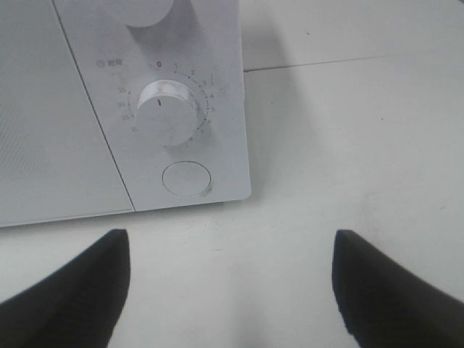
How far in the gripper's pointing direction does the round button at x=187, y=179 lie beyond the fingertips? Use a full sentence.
Ignoring sideways offset, the round button at x=187, y=179 is ahead of the fingertips along the gripper's pointing direction by 142 millimeters.
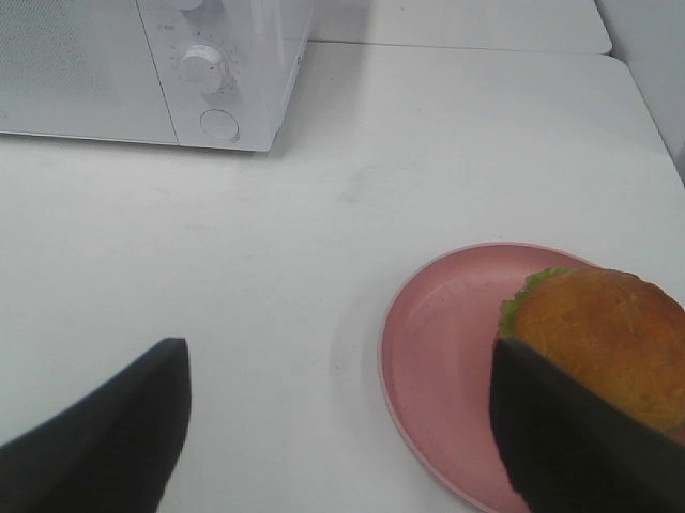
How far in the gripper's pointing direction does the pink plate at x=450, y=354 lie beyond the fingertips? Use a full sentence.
Ignoring sideways offset, the pink plate at x=450, y=354 is ahead of the fingertips along the gripper's pointing direction by 222 millimeters.
